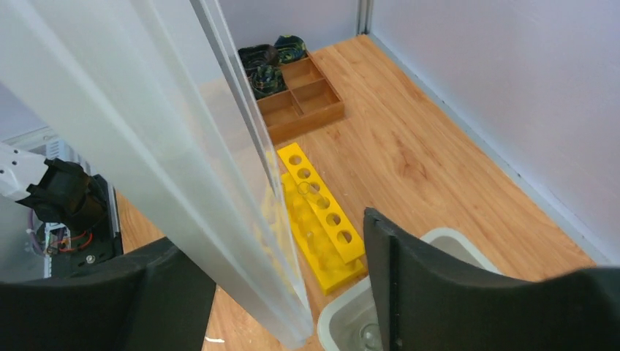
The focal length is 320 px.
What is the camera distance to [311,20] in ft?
2.70

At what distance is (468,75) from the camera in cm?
63.0

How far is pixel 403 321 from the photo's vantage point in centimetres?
8.6

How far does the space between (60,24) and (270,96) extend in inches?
25.62

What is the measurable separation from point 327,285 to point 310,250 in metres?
0.06

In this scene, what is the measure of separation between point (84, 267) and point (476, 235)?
67.6cm

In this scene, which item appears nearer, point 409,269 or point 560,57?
point 409,269

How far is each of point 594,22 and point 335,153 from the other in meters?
0.43

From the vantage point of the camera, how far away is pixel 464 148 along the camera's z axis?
2.092ft

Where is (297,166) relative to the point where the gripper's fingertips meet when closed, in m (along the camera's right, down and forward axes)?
(-0.011, -0.032, 0.379)

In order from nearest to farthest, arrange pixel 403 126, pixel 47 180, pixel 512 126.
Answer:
pixel 47 180
pixel 512 126
pixel 403 126

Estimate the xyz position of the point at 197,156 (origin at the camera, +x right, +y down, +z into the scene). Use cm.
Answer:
(-2.6, -0.4, 7.6)

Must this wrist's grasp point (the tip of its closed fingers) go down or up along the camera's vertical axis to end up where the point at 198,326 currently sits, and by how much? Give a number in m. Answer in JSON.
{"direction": "down", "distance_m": 0.034}

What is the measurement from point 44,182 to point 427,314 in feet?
1.89

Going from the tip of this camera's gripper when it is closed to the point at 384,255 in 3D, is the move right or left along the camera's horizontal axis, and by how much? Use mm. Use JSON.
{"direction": "right", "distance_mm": 32}

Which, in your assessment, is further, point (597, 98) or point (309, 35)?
point (309, 35)

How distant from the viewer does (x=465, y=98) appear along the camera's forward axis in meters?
0.66

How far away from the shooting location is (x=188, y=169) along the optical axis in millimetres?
76

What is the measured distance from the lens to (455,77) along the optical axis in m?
0.66

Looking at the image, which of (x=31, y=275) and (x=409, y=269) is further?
(x=31, y=275)

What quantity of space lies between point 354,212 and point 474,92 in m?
0.35

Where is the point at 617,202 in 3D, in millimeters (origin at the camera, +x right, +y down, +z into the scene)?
(463, 44, 465)

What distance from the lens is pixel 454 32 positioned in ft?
2.04

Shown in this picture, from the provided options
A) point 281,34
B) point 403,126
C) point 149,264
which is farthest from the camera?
point 281,34

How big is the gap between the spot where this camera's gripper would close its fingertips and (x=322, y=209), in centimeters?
33.4

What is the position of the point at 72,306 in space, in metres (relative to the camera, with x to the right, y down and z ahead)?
(-0.039, 0.022, 0.051)

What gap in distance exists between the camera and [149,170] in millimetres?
69
